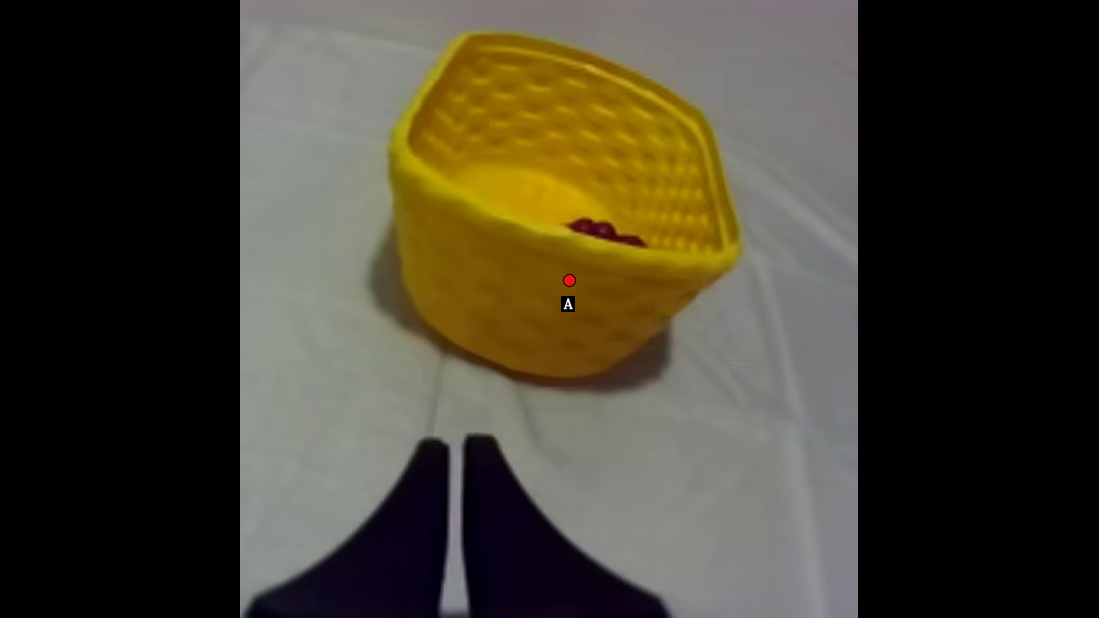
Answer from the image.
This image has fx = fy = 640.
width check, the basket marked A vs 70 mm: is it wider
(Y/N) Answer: Y
